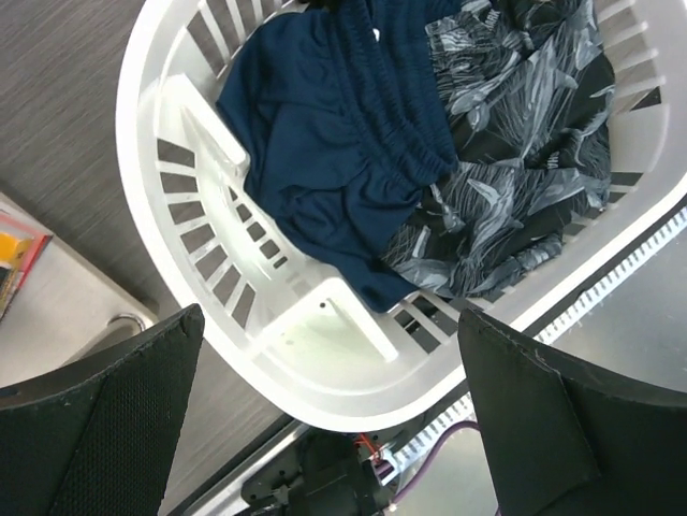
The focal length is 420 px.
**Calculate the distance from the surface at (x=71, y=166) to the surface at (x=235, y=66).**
~7.1 in

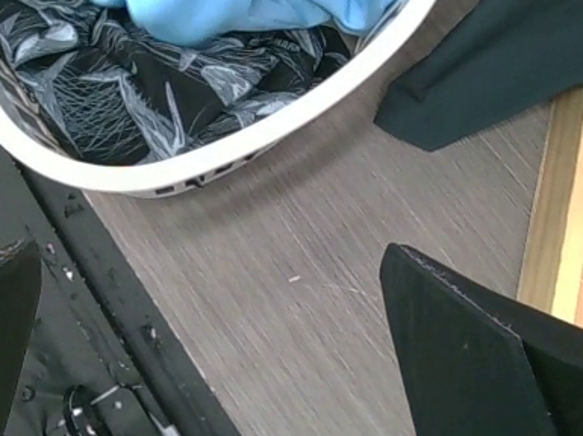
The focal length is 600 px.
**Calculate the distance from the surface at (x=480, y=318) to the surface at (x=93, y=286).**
~15.1 in

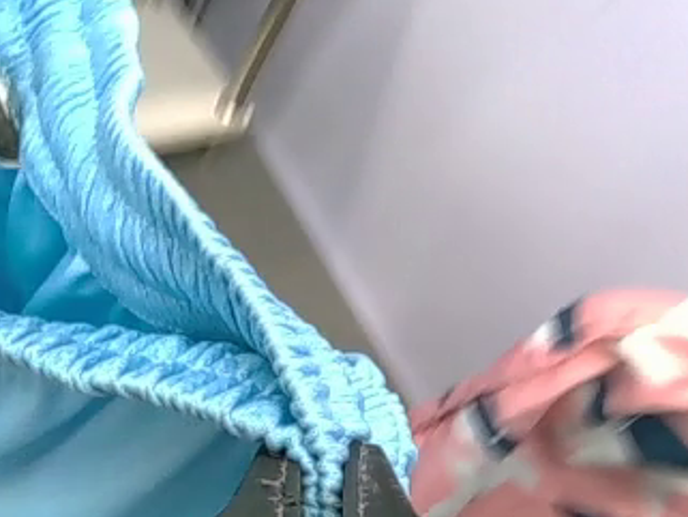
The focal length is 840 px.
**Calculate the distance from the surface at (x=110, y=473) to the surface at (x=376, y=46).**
~26.0 in

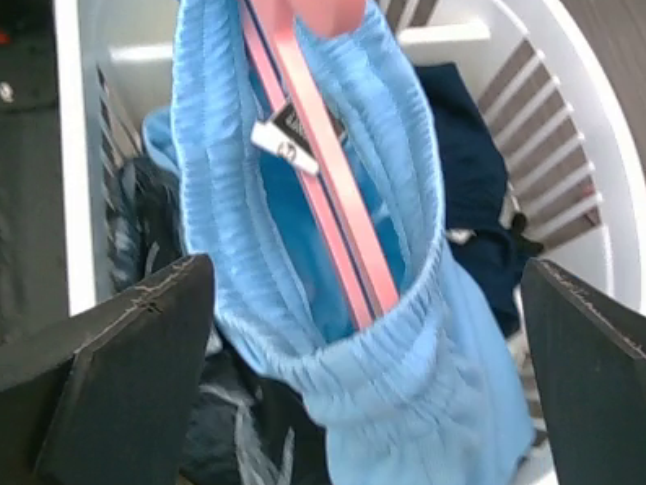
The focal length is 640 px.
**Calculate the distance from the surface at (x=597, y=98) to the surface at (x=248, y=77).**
~9.4 in

